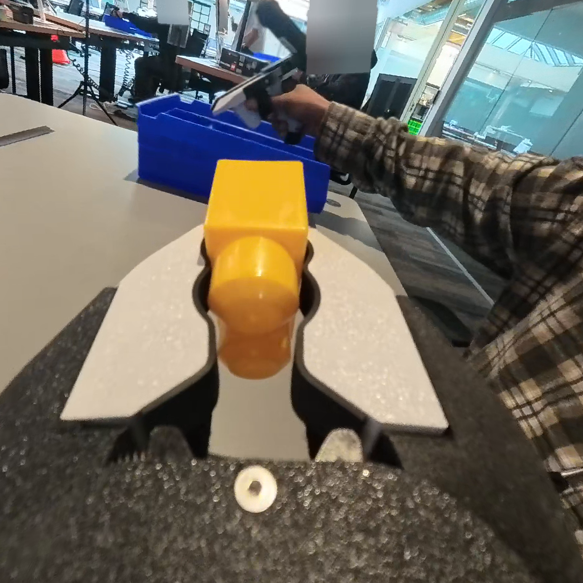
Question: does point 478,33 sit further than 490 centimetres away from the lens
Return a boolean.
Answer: False

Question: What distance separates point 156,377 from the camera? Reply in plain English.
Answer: Point 156,377 sits 7.0 centimetres from the camera.

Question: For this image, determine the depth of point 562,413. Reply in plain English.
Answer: From where the picture was taken, point 562,413 is about 33.5 centimetres away.

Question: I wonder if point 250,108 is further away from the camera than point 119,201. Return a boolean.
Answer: True

